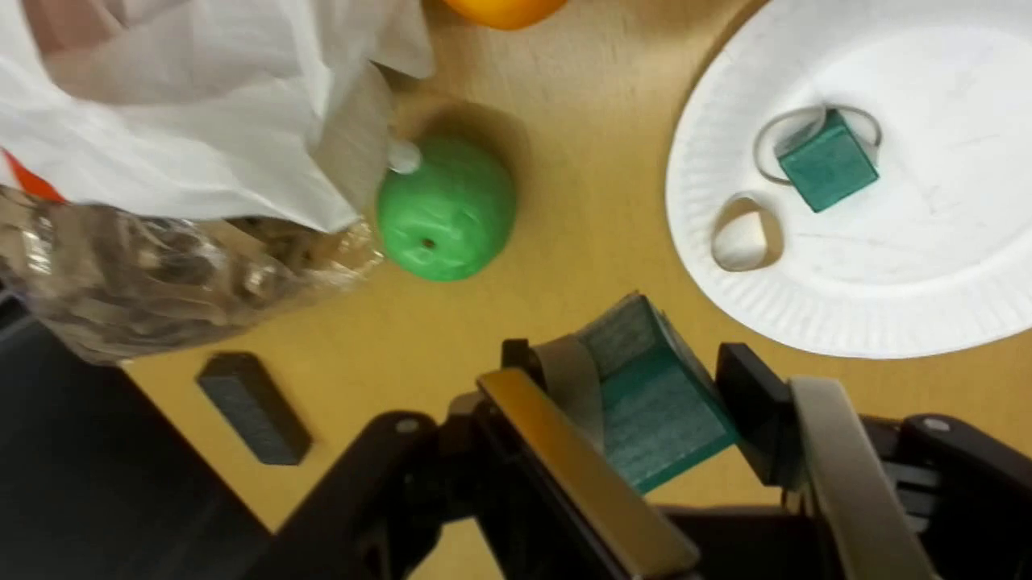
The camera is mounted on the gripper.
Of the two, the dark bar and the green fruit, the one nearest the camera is the green fruit.
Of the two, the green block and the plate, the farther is the plate.
